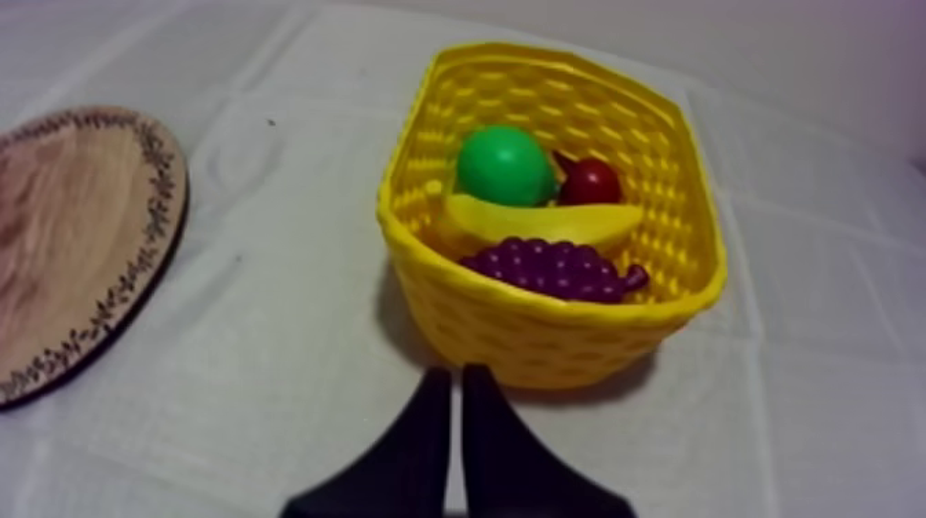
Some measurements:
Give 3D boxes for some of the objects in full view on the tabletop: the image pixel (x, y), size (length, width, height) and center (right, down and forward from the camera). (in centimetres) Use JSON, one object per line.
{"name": "yellow basket", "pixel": [572, 104], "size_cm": [22.2, 18.3, 10.3], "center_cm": [5.2, -3.0, 33.3]}

